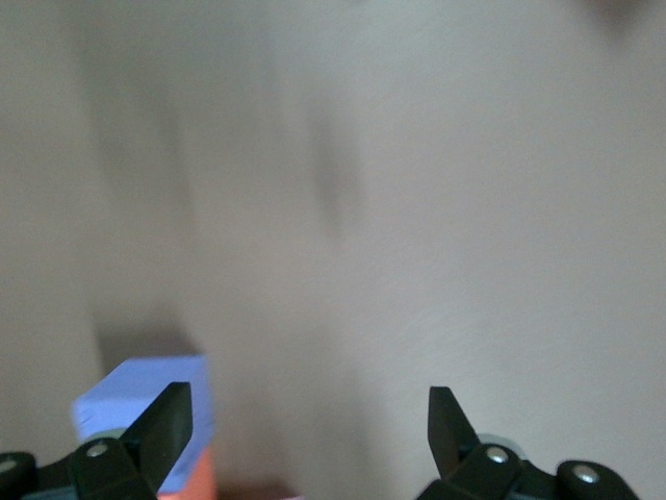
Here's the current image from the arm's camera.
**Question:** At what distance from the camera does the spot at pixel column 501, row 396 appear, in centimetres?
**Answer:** 29.3 centimetres.

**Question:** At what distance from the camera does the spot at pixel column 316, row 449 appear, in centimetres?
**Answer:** 30.1 centimetres.

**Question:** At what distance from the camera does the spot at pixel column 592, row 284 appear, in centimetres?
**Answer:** 27.9 centimetres.

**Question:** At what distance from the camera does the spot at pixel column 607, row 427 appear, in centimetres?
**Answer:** 29.8 centimetres.

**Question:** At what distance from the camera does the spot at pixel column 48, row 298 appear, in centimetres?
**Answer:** 28.0 centimetres.

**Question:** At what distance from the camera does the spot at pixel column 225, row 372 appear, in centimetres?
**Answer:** 29.0 centimetres.

